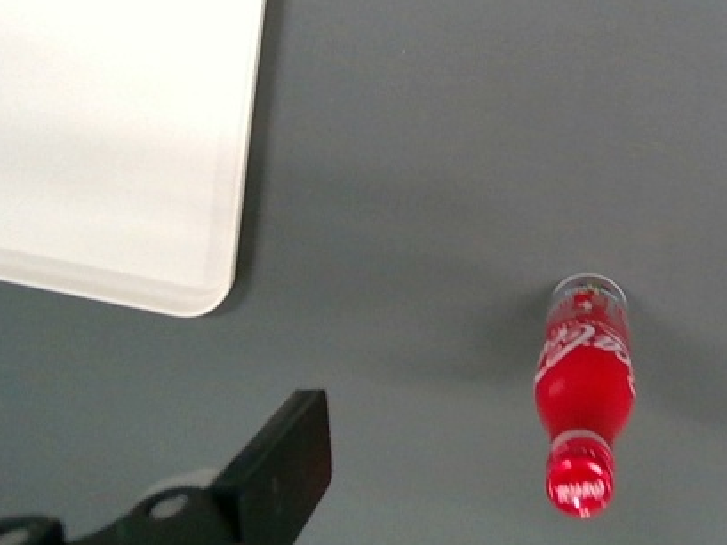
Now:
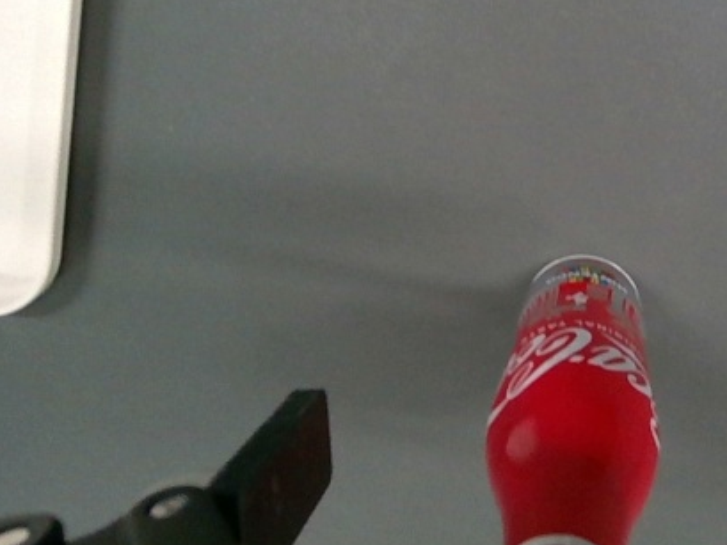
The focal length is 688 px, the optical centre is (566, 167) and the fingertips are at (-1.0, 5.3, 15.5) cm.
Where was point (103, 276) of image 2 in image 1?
[264, 269]
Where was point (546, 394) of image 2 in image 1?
[570, 364]
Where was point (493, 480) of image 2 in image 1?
[539, 410]
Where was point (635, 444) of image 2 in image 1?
[620, 391]
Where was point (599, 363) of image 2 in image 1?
[600, 345]
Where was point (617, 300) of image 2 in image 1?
[611, 306]
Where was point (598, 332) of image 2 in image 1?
[598, 327]
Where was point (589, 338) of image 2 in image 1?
[593, 331]
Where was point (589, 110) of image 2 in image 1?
[590, 177]
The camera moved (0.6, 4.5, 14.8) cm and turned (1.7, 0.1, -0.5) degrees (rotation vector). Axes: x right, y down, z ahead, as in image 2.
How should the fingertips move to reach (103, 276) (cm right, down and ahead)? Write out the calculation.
In image 1: (264, 269)
Lens distortion: small
With the camera's turn undone = (264, 269) rotated by (-1.7, -0.1, 0.5) degrees = (260, 287)
Parallax in x = 260 - 103 = 157 px
Pixels from centre = 260 - 566 = -306 px
Depth = (focal length × move right - pixels from centre × move ahead) / parallax = (688 × 0.6 - (-306) × 14.8) / 157 = (412.8 - (-4528.8)) / 157 = 4941.6 / 157 = 31.5 cm
Right of the camera ≈ -21.5 cm
Down from the camera ≈ 5.1 cm
Offset = (right, down, depth) - fingertips = (-21.5, 5.1, 31.5) - (-1.0, 5.3, 15.5) = (-20.5, -0.2, 16.0) cm
Would closing now pinch that exact spot? no
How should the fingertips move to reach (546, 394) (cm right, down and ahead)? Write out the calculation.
In image 1: (570, 364)
Lens distortion: small
With the camera's turn undone = (570, 364) rotated by (-1.7, -0.1, 0.5) degrees = (567, 386)
Parallax in x = 567 - 546 = 21 px
Pixels from centre = 567 - 566 = 1 px
Depth = (focal length × move right - pixels from centre × move ahead) / parallax = (688 × 0.6 - 1 × 14.8) / 21 = (412.8 - 14.8) / 21 = 398 / 21 = 19.0 cm
Right of the camera = (x - centre x) × depth / focal length = (546 - 566) × 19.0 / 688 = -0.6 cm
Down from the camera = (y - centre y) × depth / focal length = (394 - 167) × 19.0 / 688 = 6.3 cm
Offset = (right, down, depth) - fingertips = (-0.6, 6.3, 19.0) - (-1.0, 5.3, 15.5) = (0.4, 1.0, 3.5) cm
Would closing now pinch that exact spot? no
